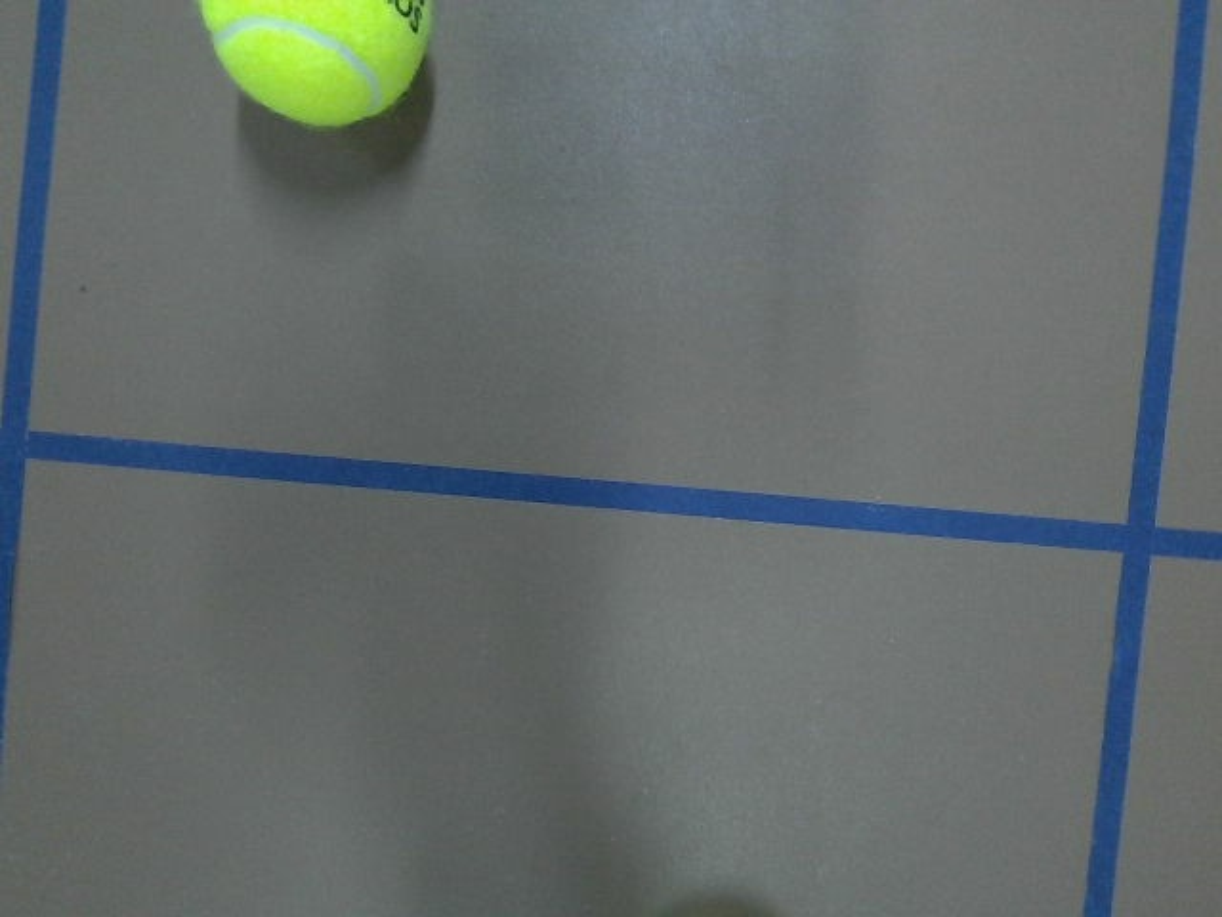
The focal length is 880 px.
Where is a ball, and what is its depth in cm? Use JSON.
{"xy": [325, 62], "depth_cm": 26.1}
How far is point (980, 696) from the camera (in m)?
0.317
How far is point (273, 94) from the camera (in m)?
0.271
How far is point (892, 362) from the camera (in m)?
0.314
